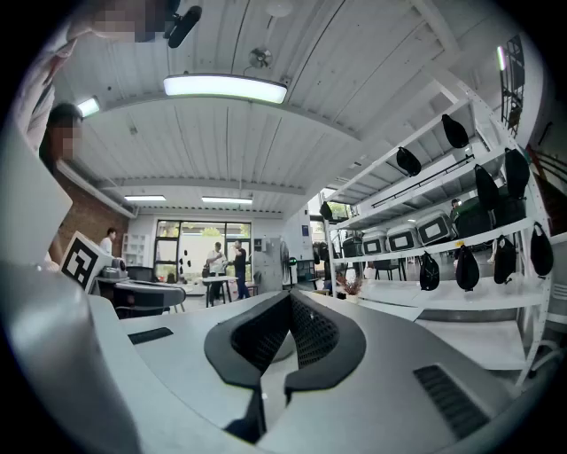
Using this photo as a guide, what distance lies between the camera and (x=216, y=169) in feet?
7.98

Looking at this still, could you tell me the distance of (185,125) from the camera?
4.446 feet

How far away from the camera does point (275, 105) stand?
4.095 ft

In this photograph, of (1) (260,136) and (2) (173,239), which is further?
(2) (173,239)

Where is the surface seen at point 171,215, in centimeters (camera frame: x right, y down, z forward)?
(-417.5, -34.3, 381.0)

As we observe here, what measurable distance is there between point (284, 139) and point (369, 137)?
131.1 cm

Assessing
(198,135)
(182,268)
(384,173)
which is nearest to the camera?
(384,173)

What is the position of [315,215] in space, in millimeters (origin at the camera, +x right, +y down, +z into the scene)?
(1173, -475, 5911)

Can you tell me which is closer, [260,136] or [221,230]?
[260,136]

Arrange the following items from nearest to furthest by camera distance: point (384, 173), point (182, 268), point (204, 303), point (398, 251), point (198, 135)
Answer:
point (398, 251) < point (384, 173) < point (198, 135) < point (204, 303) < point (182, 268)

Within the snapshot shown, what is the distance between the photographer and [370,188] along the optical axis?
5.104 ft

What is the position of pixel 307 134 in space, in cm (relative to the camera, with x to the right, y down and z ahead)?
(28.5, -143.7, 185.7)

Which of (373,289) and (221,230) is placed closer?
(373,289)

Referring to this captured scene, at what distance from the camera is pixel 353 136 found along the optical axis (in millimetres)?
1686

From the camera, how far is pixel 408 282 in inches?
44.98

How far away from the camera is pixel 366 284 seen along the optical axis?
5.089ft

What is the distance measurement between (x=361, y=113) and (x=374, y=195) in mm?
1221

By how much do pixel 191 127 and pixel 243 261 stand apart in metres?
3.12

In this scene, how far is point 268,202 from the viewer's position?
4170 millimetres

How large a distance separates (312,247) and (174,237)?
5171 millimetres

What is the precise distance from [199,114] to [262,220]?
3800 mm

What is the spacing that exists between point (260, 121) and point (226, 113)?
47.0 cm

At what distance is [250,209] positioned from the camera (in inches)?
181.52
